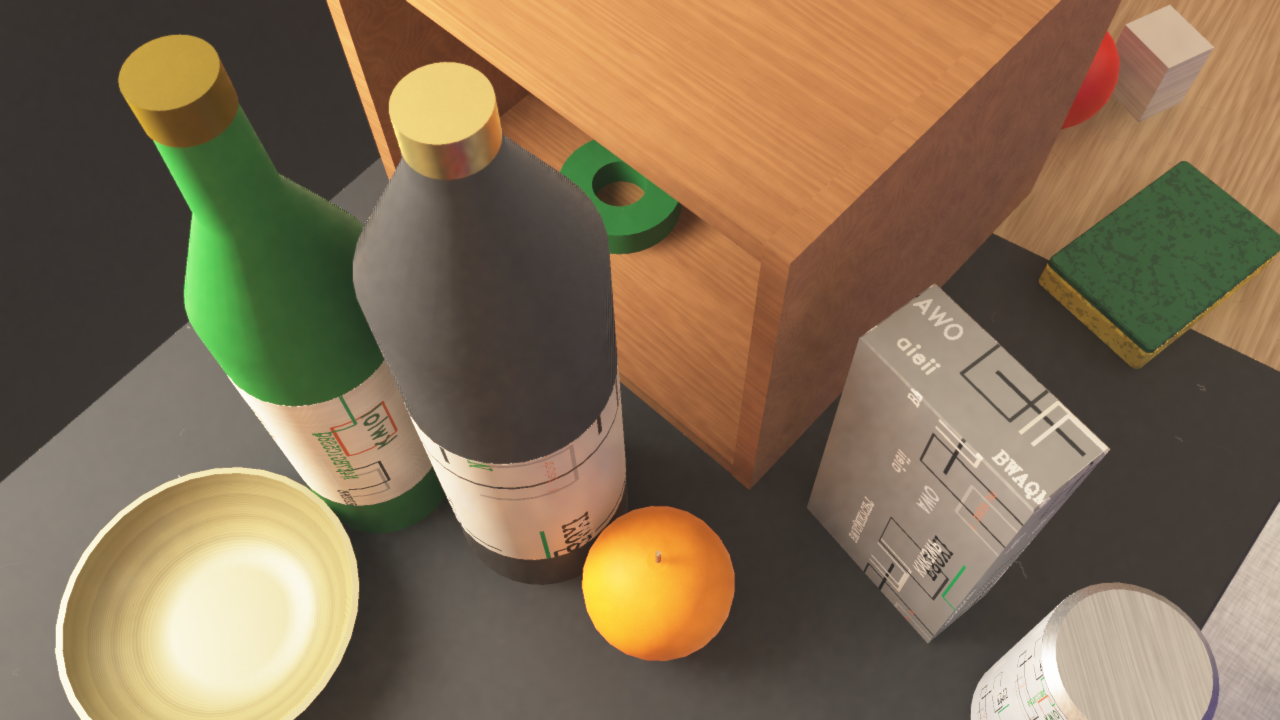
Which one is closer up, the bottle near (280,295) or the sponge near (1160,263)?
the bottle
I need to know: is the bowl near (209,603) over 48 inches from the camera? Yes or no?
no
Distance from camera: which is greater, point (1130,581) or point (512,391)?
point (1130,581)
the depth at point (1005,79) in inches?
18.6 inches
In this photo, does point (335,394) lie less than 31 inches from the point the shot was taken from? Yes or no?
yes
